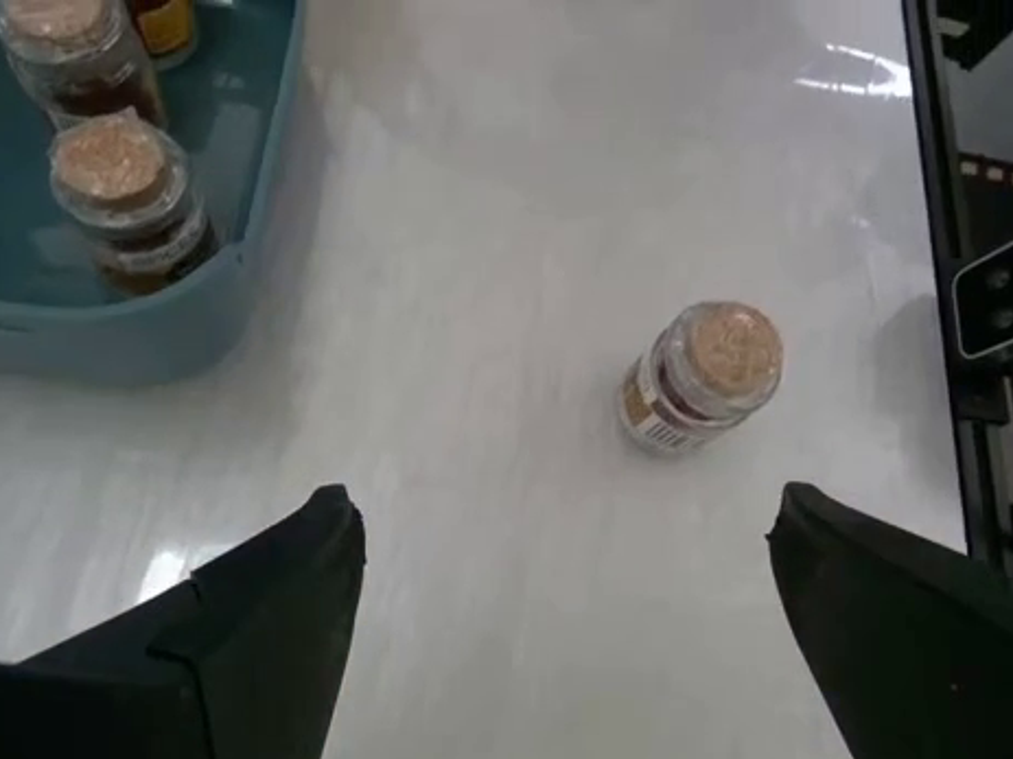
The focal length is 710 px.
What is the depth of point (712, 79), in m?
0.327
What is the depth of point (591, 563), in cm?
23.7
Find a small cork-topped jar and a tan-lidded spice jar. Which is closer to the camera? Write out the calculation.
Small cork-topped jar: at (123, 187), depth ~ 19.4 cm
Tan-lidded spice jar: at (705, 375), depth ~ 21.5 cm
Compare the depths: 19.4 < 21.5
Closer to the camera: small cork-topped jar
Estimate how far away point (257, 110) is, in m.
0.278
